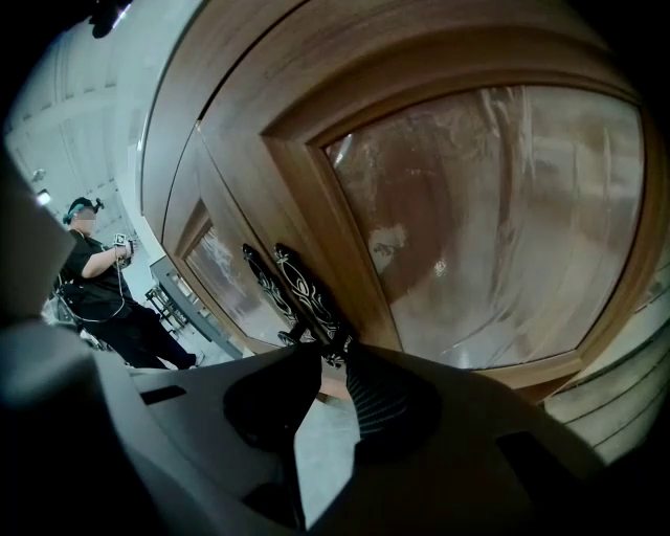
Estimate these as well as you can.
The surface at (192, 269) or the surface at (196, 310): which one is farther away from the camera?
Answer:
the surface at (196, 310)
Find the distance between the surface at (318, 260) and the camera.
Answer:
90 mm
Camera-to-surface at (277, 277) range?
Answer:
107 mm
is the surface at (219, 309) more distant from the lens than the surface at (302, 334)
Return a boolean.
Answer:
true
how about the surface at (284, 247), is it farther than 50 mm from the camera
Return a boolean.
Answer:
true
